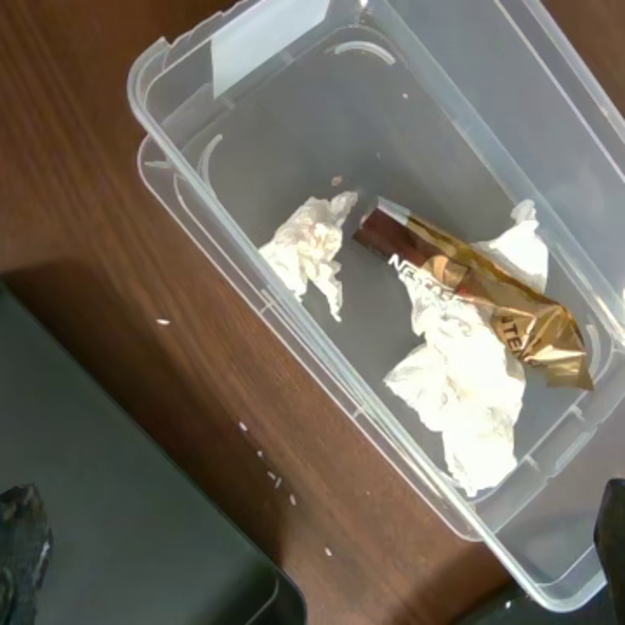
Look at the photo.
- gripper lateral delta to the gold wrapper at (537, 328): Right: 12.2 cm.
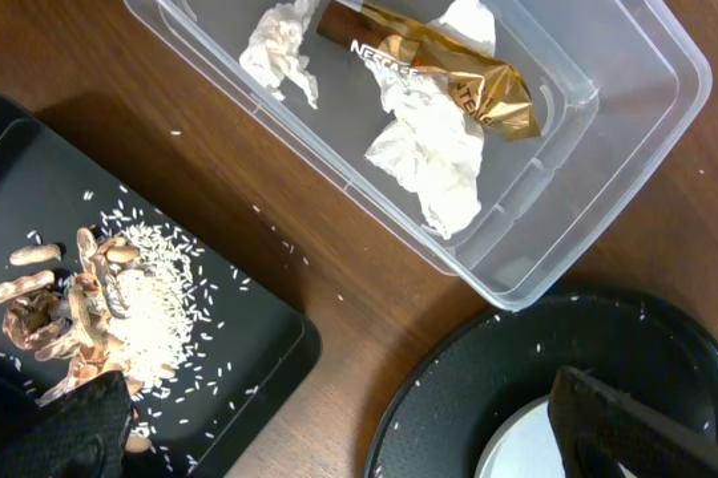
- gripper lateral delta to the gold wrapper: Right: 3.1 cm.
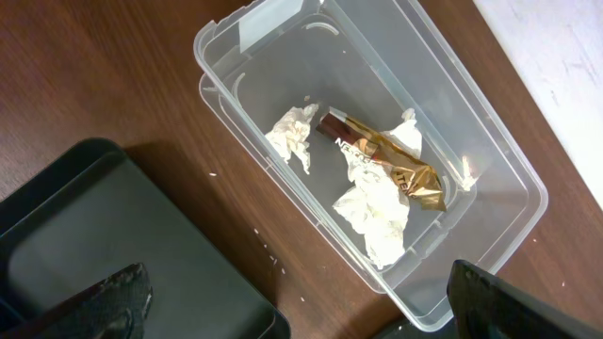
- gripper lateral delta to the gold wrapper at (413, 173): Right: 11.9 cm.
